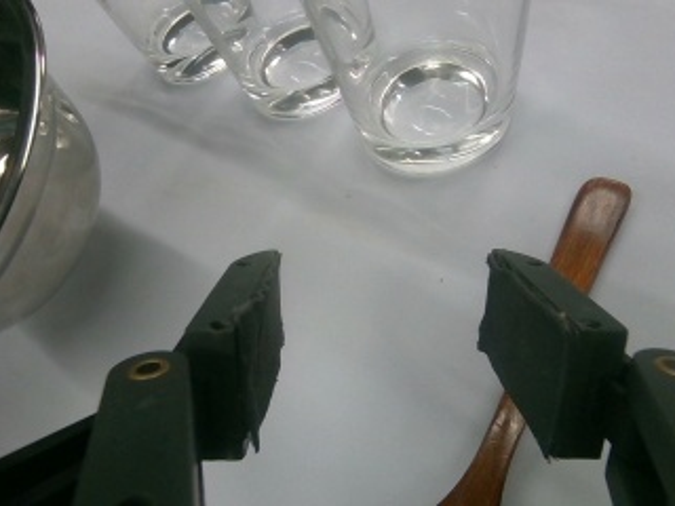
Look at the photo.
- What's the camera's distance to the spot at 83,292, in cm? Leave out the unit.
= 20.4
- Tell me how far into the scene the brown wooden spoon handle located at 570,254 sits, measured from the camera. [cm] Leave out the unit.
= 14.7
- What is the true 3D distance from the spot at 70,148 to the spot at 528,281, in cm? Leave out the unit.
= 13.5
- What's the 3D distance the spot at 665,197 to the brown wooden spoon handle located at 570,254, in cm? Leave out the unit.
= 4.0
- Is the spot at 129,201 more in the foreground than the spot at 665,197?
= no
